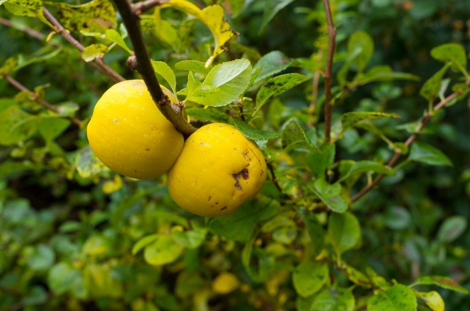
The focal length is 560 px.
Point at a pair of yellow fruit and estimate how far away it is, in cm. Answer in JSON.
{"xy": [166, 149], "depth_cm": 26.0}
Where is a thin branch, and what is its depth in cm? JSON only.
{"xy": [81, 48], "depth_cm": 31.0}
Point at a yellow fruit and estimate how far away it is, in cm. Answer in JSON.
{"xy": [133, 132], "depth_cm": 25.2}
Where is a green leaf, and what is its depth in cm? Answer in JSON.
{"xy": [244, 219], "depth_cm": 33.2}
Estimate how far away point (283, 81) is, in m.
0.293
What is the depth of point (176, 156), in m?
0.270
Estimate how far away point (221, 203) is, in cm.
26.6
